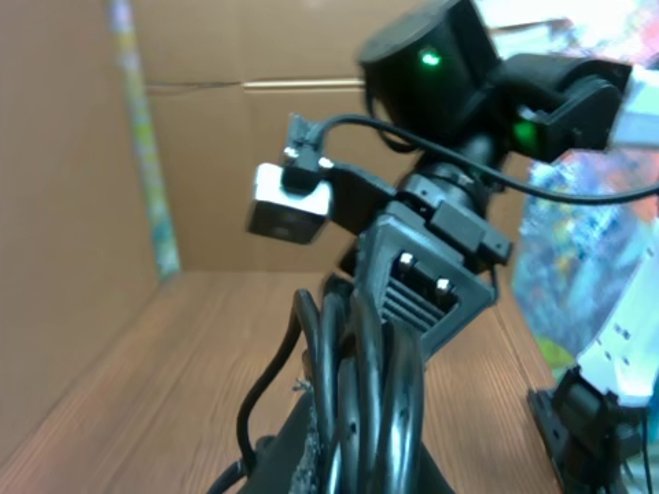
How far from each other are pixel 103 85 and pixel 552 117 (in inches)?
32.65

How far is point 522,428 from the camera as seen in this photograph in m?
0.63

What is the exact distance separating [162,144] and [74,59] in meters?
0.27

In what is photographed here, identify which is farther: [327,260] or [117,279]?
[327,260]

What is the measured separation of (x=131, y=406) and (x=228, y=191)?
0.50 m

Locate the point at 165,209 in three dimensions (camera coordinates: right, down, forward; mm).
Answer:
(-381, -88, 1066)

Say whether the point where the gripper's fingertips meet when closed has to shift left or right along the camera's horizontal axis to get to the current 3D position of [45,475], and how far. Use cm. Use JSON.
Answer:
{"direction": "left", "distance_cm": 37.9}

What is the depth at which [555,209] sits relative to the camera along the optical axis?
978 mm

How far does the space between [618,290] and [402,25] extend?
105.5 cm

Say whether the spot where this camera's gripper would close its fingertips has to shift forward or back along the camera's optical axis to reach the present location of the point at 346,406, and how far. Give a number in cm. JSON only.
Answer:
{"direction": "back", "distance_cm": 2.0}

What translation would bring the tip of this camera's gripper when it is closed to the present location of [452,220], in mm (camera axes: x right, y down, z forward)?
(55, -47, 119)

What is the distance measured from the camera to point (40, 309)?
70.1cm

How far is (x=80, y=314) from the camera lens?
790mm

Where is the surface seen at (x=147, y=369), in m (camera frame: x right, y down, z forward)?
(-0.314, 0.213, 0.790)

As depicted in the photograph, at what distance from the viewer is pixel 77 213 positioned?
0.78 metres

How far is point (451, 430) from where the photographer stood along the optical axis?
63.6cm

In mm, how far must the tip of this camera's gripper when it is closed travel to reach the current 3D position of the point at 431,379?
687

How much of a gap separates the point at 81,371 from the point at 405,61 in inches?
31.29

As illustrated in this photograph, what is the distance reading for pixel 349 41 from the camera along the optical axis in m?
0.87

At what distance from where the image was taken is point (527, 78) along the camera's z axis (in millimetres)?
257

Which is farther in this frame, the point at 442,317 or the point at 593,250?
the point at 593,250

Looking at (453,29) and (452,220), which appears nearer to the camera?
(452,220)

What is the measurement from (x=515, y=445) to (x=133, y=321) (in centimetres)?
74.1

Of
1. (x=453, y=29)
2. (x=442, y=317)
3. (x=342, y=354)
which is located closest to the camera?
(x=342, y=354)

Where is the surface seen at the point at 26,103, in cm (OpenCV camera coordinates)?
(-43.3, -20.6, 66.1)

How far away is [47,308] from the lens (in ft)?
2.34

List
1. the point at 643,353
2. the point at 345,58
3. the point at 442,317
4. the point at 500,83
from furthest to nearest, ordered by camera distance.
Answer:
the point at 345,58, the point at 643,353, the point at 500,83, the point at 442,317
